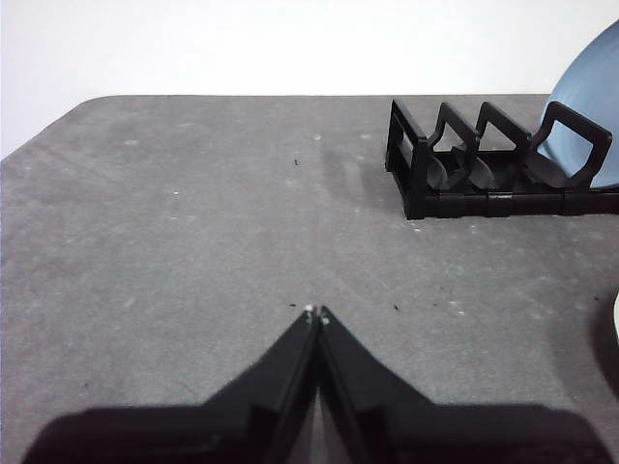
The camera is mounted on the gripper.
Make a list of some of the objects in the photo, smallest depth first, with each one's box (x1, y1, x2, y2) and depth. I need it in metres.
black dish rack: [386, 100, 619, 219], 0.405 m
light blue plate: [539, 21, 619, 188], 0.479 m

